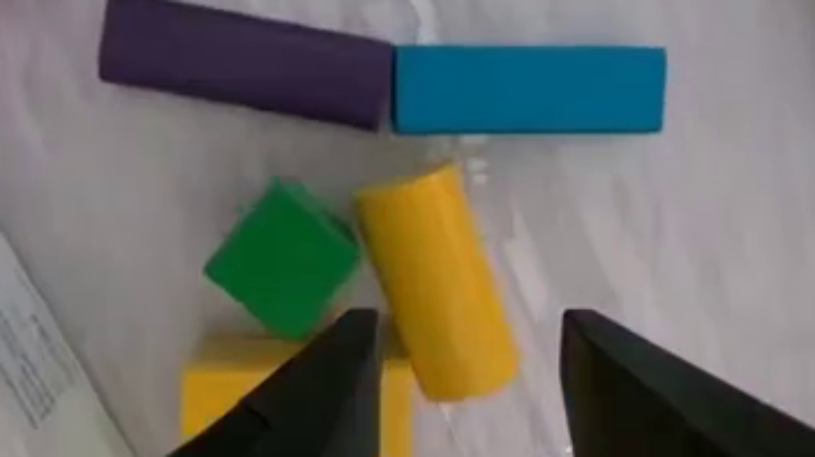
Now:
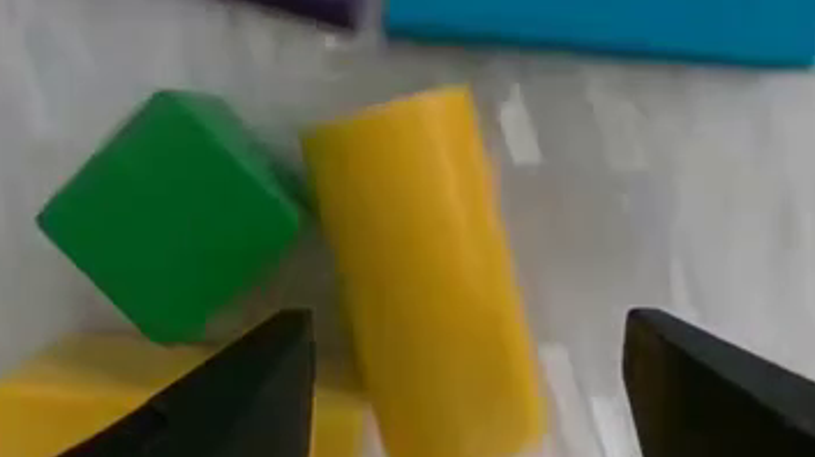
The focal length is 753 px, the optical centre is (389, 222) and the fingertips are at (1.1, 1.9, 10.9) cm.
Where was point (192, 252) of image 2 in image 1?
[300, 281]
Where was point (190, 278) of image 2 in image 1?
[299, 297]
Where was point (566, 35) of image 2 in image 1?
[510, 127]
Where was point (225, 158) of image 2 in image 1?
[317, 223]
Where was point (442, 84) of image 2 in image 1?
[438, 164]
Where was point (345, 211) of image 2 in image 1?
[385, 245]
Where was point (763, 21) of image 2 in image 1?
[626, 108]
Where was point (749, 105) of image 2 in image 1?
[626, 151]
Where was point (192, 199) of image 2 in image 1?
[299, 249]
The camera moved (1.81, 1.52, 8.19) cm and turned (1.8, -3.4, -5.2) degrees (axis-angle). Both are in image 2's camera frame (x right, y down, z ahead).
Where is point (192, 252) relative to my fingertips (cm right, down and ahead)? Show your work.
In image 1: (300, 281)
Lens distortion: small
Corrected for the turn = (300, 281) rotated by (-1.8, 3.4, 5.2) degrees = (339, 298)
Parallax in x = 339 - 192 = 147 px
Pixels from centre = 339 - 389 = -50 px
Depth = (focal length * move right - pixels from centre * move ahead) / parallax = (753 * 1.81 - (-50) * 8.19) / 147 = (1362.93 - (-409.5)) / 147 = 1772.43 / 147 = 12.1 cm
Right of the camera = (x - centre x) * depth / focal length = (192 - 389) * 12.1 / 753 = -3.2 cm
Down from the camera = (y - centre y) * depth / focal length = (252 - 222) * 12.1 / 753 = 0.5 cm
Offset = (right, down, depth) - fingertips = (-3.2, 0.5, 12.1) - (1.1, 1.9, 10.9) = (-4.3, -1.4, 1.2) cm
Between the fingers? maybe
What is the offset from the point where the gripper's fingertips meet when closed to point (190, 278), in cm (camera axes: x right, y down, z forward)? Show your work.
In image 1: (299, 297)
Lens distortion: small
Corrected for the turn = (299, 297) rotated by (-1.8, 3.4, 5.2) degrees = (336, 314)
Parallax in x = 336 - 190 = 146 px
Pixels from centre = 336 - 389 = -53 px
Depth = (focal length * move right - pixels from centre * move ahead) / parallax = (753 * 1.81 - (-53) * 8.19) / 146 = (1362.93 - (-434.07)) / 146 = 1797 / 146 = 12.3 cm
Right of the camera = (x - centre x) * depth / focal length = (190 - 389) * 12.3 / 753 = -3.3 cm
Down from the camera = (y - centre y) * depth / focal length = (278 - 222) * 12.3 / 753 = 0.9 cm
Offset = (right, down, depth) - fingertips = (-3.3, 0.9, 12.3) - (1.1, 1.9, 10.9) = (-4.4, -1.0, 1.4) cm
Between the fingers? no
